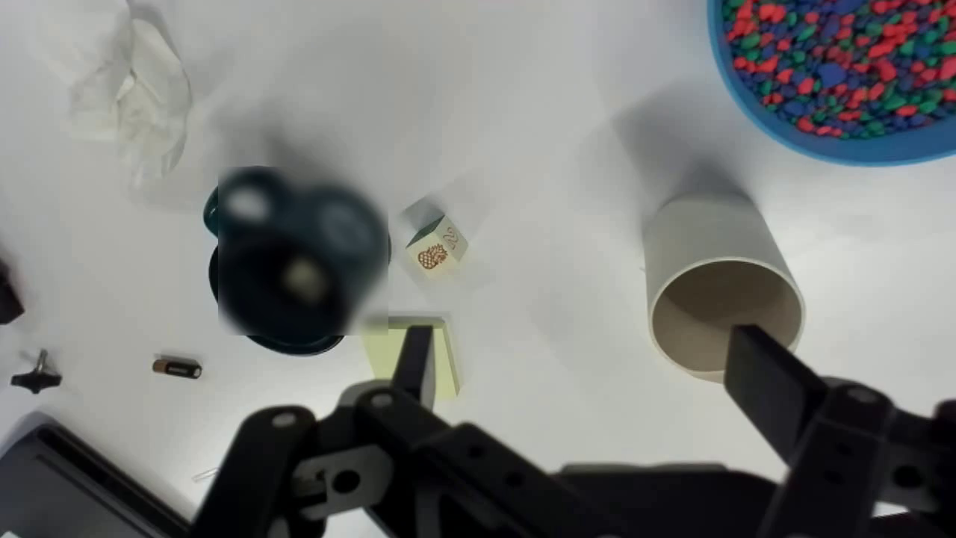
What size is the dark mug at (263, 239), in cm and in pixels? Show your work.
Physical span ≈ 12.2 cm
Edge pixels: (207, 202), (360, 303)
Apparent span = √((360 − 207)² + (303 − 202)²) = 183 px
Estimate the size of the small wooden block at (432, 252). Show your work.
Physical span ≈ 4.0 cm
Edge pixels: (417, 265), (459, 232)
Apparent span = √((459 − 417)² + (265 − 232)²) = 53 px
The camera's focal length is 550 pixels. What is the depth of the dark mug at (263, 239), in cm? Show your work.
Distance from the camera = focal length × physical span / apparent span = 550 × 12.2 / 183 = 36.7 cm
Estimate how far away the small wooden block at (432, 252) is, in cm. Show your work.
Distance from the camera = focal length × physical span / apparent span = 550 × 4.0 / 53 = 41.5 cm
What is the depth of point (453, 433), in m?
0.096
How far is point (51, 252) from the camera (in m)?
0.537
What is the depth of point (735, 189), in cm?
35.7
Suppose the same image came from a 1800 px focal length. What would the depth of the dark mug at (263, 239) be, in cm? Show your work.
Distance from the camera = focal length × physical span / apparent span = 1800 × 12.2 / 183 = 120.0 cm
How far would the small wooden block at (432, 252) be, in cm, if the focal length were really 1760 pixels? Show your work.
Distance from the camera = focal length × physical span / apparent span = 1760 × 4.0 / 53 = 132.8 cm
